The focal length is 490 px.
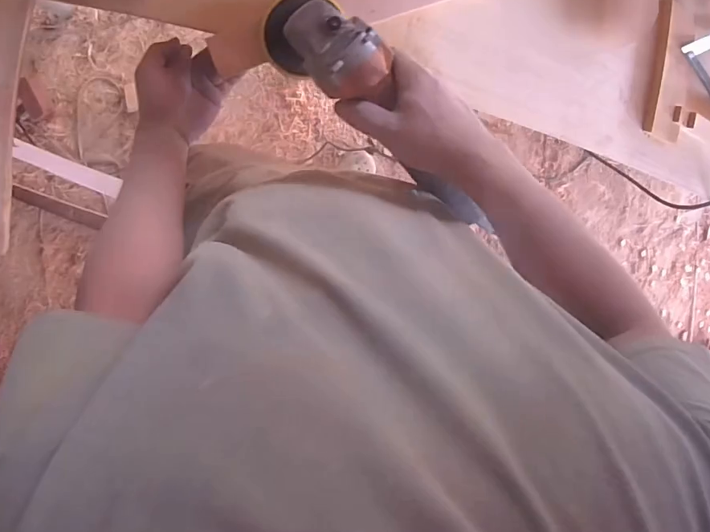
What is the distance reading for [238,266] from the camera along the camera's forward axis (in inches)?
12.64

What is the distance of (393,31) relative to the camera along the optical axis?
518mm

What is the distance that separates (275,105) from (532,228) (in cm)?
100.4

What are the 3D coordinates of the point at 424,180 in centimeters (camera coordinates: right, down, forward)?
(7.3, -8.7, 50.1)

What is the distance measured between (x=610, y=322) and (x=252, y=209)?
336mm

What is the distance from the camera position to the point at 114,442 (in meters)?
0.20

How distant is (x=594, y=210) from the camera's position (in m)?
1.63

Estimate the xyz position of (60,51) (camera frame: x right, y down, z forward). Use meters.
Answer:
(-0.766, -0.542, 1.029)

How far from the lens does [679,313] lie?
1.99 metres

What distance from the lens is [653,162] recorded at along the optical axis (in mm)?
700

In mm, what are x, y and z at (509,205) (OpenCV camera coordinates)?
(131, -47, 402)

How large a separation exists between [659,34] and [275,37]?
0.60 meters

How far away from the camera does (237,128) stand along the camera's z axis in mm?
1274

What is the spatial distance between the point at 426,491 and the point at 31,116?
1.31m

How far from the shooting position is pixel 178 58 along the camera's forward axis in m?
0.49

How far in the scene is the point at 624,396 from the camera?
0.753 ft

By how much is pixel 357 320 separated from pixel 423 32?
15.61 inches
